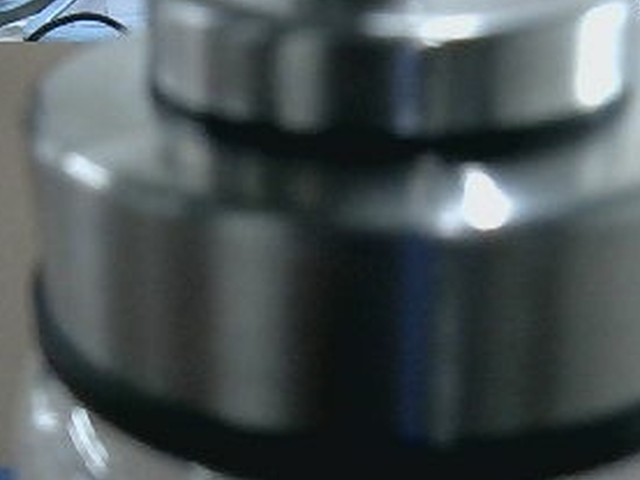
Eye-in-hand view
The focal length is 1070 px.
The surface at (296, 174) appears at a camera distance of 0.13 meters.
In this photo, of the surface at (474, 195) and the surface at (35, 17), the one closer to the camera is the surface at (474, 195).
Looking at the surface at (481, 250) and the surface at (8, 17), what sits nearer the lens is the surface at (481, 250).
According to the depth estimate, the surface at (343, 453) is 0.14 meters from the camera.
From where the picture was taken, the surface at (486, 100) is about 0.15 meters away.
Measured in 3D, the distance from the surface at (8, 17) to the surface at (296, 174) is 0.92 meters.
